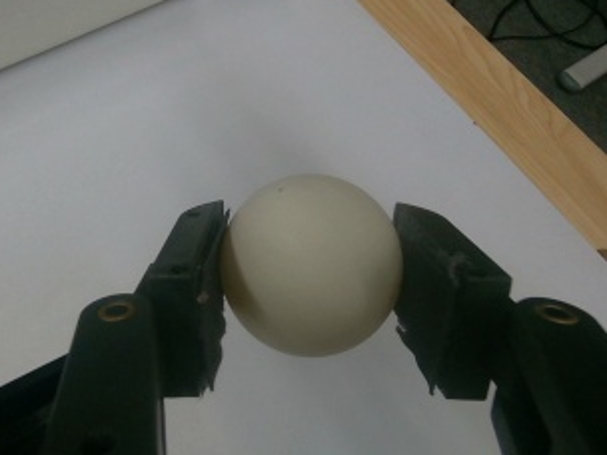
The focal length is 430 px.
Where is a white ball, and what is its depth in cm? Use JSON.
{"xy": [310, 246], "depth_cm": 8.5}
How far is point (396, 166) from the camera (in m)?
0.31
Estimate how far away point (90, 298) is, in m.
0.25
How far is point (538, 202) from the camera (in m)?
0.32
